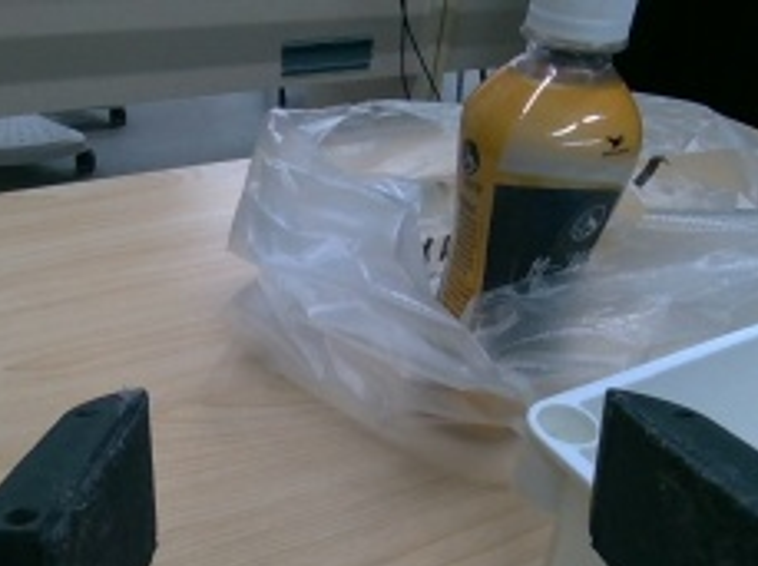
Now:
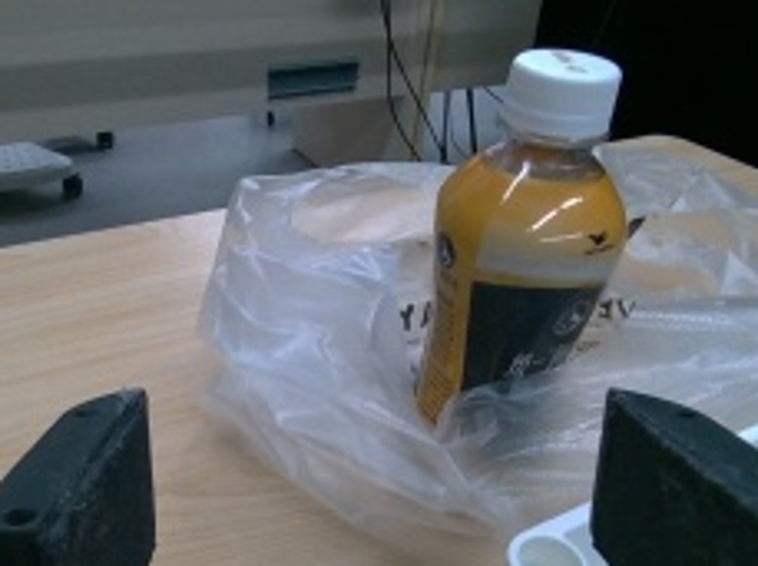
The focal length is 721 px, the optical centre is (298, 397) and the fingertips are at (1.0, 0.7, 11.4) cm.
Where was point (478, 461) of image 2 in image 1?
[499, 344]
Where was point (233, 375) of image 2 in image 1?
[264, 283]
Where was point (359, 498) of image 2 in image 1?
[383, 391]
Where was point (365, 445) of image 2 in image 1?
[392, 334]
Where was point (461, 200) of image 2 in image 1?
[486, 108]
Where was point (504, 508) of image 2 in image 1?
[524, 382]
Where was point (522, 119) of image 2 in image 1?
[546, 25]
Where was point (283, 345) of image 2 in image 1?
[314, 249]
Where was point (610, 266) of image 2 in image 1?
[626, 173]
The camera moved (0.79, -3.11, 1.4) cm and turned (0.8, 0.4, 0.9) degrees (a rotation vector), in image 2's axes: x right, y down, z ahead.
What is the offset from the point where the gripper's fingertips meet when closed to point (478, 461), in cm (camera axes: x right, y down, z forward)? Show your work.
Match in image 1: (499, 344)
Lens distortion: small
Corrected for the turn = (499, 344) rotated by (-0.8, -0.4, -0.9) degrees = (493, 351)
Disparity in y = 351 − 461 = -110 px
Pixels from centre = 351 − 397 = -46 px
Depth = (focal length × move down − pixels from centre × move ahead) / disparity = (721 × (-3.11) − (-46) × 1.4) / (-110) = (-2242.31 − (-64.4)) / (-110) = -2177.91 / (-110) = 19.8 cm
Right of the camera = (x − centre x) × depth / focal length = (478 − 298) × 19.8 / 721 = 4.9 cm
Down from the camera = (y − centre y) × depth / focal length = (461 − 397) × 19.8 / 721 = 1.8 cm
Offset = (right, down, depth) − fingertips = (4.9, 1.8, 19.8) − (1.0, 0.7, 11.4) = (3.9, 1.1, 8.4) cm
If I closed now, would that point be between the fingertips? no
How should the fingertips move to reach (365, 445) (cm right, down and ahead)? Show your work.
Match in image 1: (392, 334)
Lens distortion: small
Corrected for the turn = (392, 334) rotated by (-0.8, -0.4, -0.9) degrees = (386, 343)
Disparity in y = 343 − 445 = -102 px
Pixels from centre = 343 − 397 = -54 px
Depth = (focal length × move down − pixels from centre × move ahead) / disparity = (721 × (-3.11) − (-54) × 1.4) / (-102) = (-2242.31 − (-75.6)) / (-102) = -2166.71 / (-102) = 21.2 cm
Right of the camera = (x − centre x) × depth / focal length = (365 − 298) × 21.2 / 721 = 2.0 cm
Down from the camera = (y − centre y) × depth / focal length = (445 − 397) × 21.2 / 721 = 1.4 cm
Offset = (right, down, depth) − fingertips = (2.0, 1.4, 21.2) − (1.0, 0.7, 11.4) = (1.0, 0.7, 9.8) cm
If I closed now, would that point be between the fingertips? no
